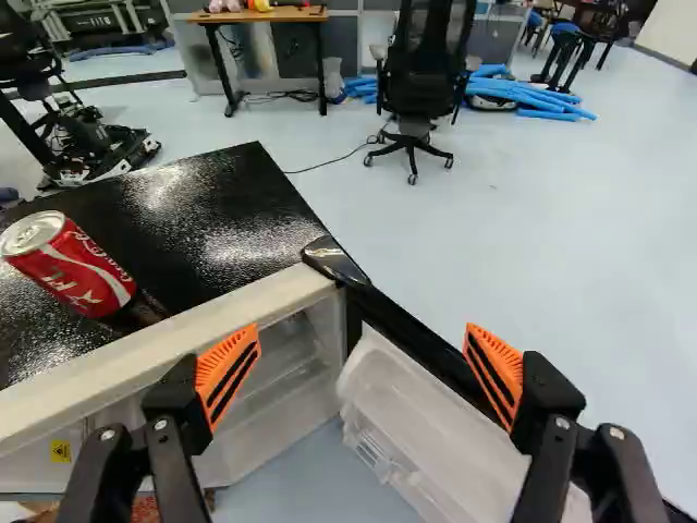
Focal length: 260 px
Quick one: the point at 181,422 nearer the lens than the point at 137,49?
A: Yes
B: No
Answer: A
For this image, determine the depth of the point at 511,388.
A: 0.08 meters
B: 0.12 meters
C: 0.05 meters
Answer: B
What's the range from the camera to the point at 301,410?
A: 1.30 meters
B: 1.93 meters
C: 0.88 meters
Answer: C
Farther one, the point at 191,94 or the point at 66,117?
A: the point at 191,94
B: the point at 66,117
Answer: A
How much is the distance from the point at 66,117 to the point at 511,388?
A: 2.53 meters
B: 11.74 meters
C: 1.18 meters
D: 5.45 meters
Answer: A
